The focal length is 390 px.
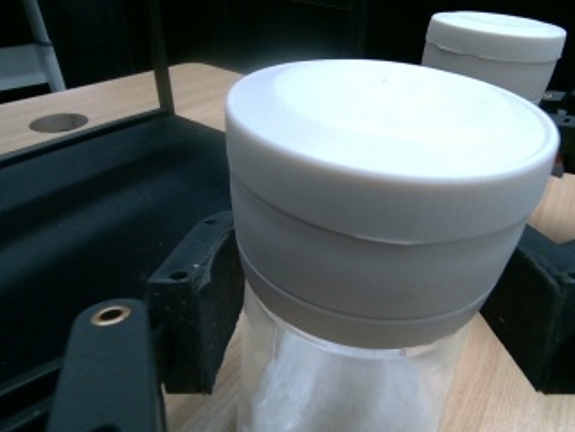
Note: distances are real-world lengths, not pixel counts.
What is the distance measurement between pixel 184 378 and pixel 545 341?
0.068m

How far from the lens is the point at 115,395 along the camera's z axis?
0.053 m

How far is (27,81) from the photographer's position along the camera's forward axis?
4.162 feet

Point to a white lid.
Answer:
(387, 135)

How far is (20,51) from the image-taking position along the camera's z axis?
4.062 ft

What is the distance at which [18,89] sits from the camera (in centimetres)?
128.8

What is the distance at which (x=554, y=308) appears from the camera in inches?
2.61

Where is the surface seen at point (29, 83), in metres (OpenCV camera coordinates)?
(-0.798, -0.411, 1.274)

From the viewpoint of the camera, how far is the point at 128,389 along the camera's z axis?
2.10 inches

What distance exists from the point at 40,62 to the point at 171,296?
147.6 centimetres

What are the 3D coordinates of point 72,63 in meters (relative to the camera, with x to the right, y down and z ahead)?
(-0.691, -0.492, 1.315)

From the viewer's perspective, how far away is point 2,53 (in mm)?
1221

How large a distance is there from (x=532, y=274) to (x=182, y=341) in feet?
0.222

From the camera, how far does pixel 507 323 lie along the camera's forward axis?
0.261 ft
